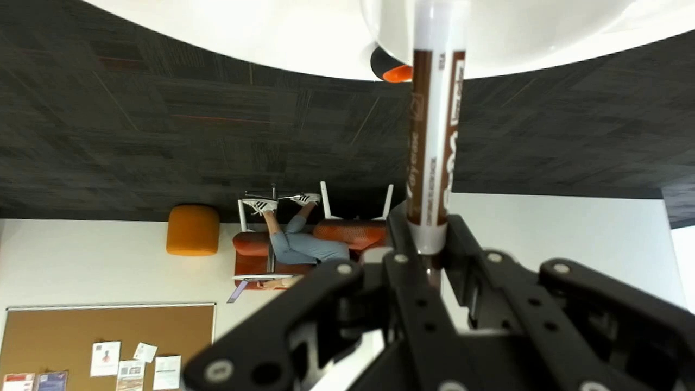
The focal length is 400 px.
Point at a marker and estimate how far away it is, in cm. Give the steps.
Location: (440, 150)
Endpoints: (411, 125), (457, 128)
Size in pixels = sqrt((457 - 411)^2 + (128 - 125)^2) = 46 px
Actual size: about 1.5 cm
Distance from the camera = focal length * actual size / size in pixels = 400 * 1.5 / 46 = 13.0 cm
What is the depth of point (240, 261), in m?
3.51
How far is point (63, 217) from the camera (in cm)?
398.0
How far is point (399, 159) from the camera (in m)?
2.66
